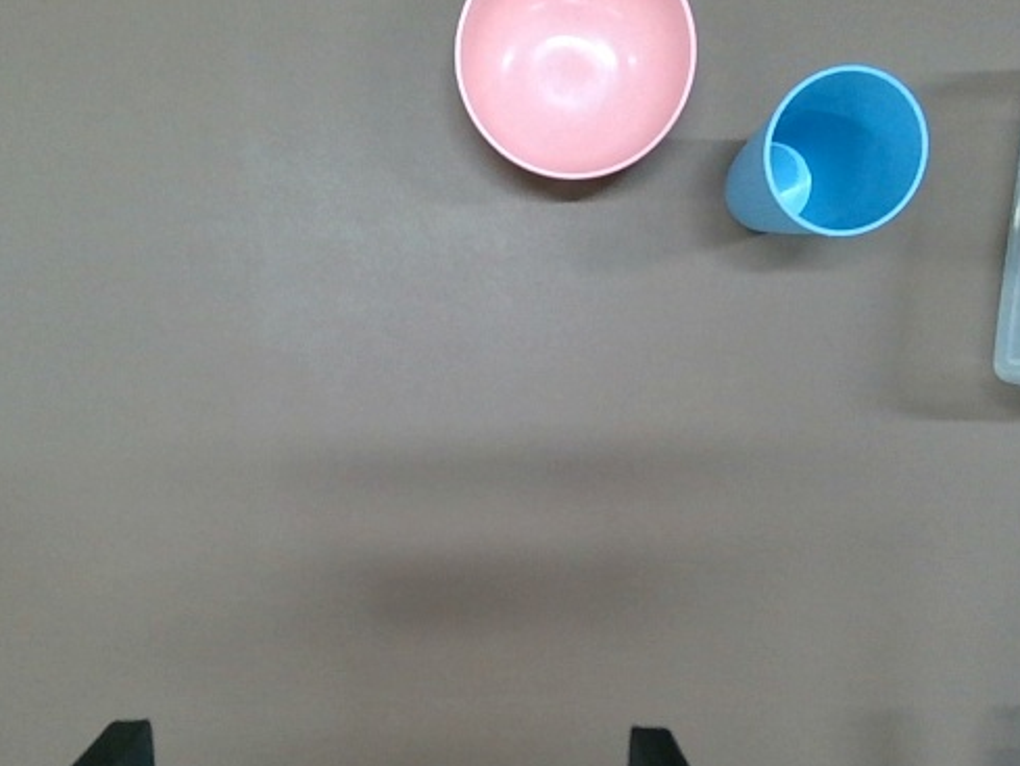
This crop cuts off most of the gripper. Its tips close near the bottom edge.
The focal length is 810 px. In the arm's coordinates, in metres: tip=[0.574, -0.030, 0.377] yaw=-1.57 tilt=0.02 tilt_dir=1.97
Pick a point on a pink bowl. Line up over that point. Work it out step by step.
Pink bowl: at (574, 34)
Going straight down, the gripper lands at: (439, 471)
Error right in the picture ~ 0.086 m
Error up in the picture ~ 0.265 m
Picture right, in the arm's axes = (cos(yaw), sin(yaw)) = (cos(-1.57), sin(-1.57)) = (0.001, -1.000)
Picture up, in the arm's axes = (-sin(yaw), cos(yaw)) = (1.000, 0.001)
Move = error right * picture right + error up * picture up = 0.086 * (0.001, -1.000) + 0.265 * (1.000, 0.001) = (0.265, -0.086) m
Goal = tip + move = (0.574, -0.030) + (0.265, -0.086) = (0.839, -0.116) m
Distance to move = sqrt(0.265**2 + (-0.086)**2) = 0.279 m
Lined up before the move (within 0.02 m)? 0.279 >= 0.02, so no
